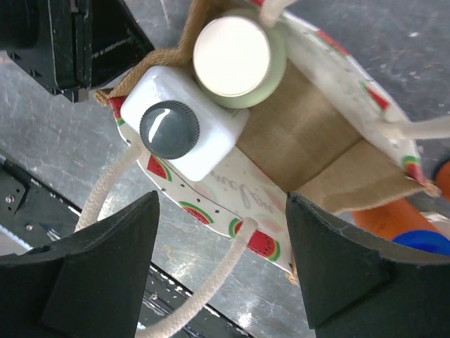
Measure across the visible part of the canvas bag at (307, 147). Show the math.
Real size: about 15.1 cm
Opposite edges: (222, 234), (373, 81)
Size in pixels = sqrt((373 - 222)^2 + (234 - 81)^2) = 215 px
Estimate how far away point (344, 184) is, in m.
0.233
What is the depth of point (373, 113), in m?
0.201
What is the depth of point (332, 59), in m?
0.188
